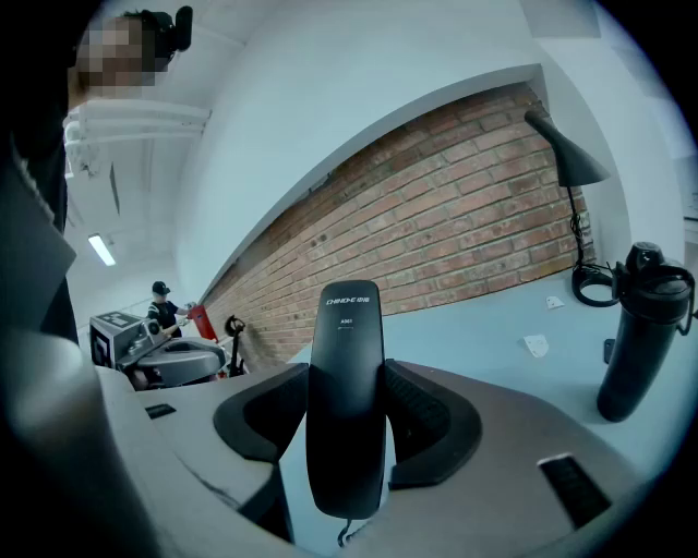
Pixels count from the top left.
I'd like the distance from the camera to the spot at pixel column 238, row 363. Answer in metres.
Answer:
1.423
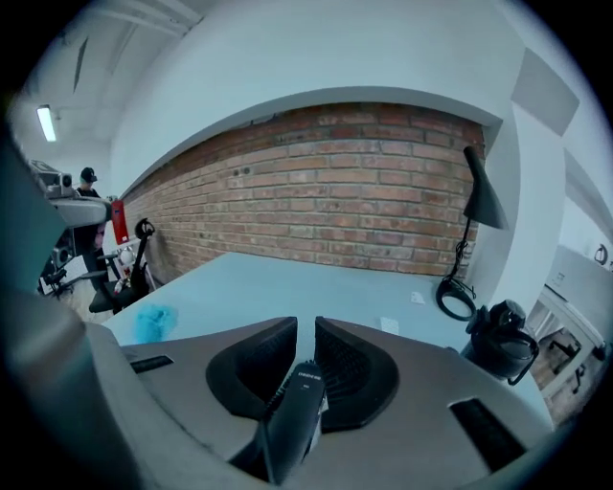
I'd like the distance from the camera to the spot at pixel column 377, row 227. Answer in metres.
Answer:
0.534
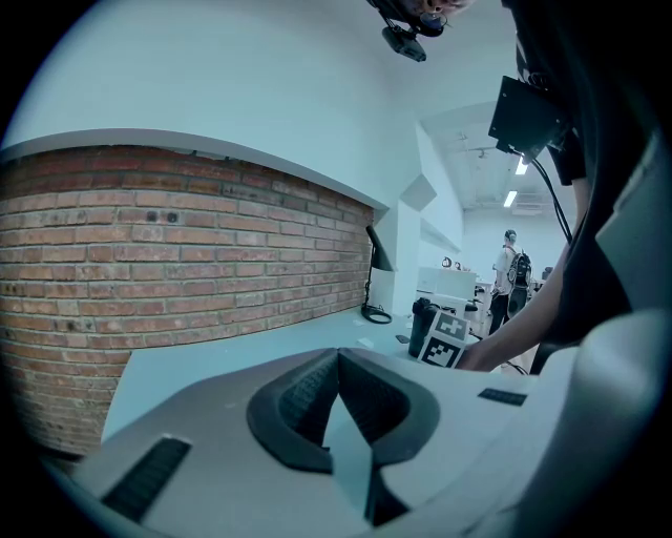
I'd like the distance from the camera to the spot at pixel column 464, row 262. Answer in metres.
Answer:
4.381
